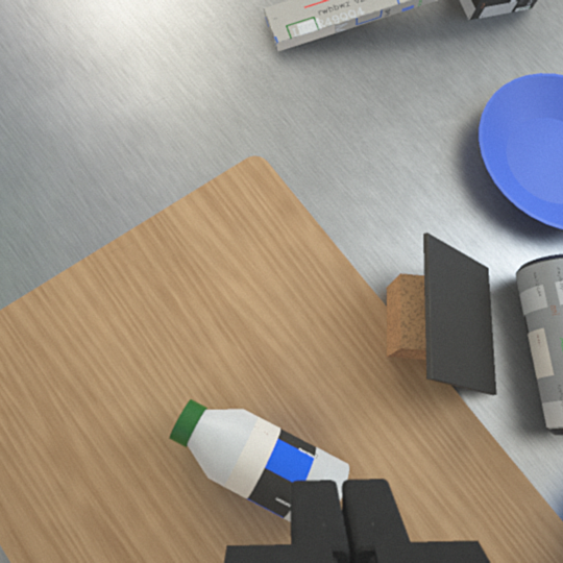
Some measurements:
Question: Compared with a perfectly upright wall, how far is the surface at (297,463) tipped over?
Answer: Around 69 deg

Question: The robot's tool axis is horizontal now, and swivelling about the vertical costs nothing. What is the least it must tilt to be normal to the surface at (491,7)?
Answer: Around 0 deg

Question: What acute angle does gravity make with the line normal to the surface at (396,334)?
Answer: Around 89 deg

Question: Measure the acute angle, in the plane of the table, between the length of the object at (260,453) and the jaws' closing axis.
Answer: Around 28 deg

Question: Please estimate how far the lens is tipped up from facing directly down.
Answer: Around 19 deg

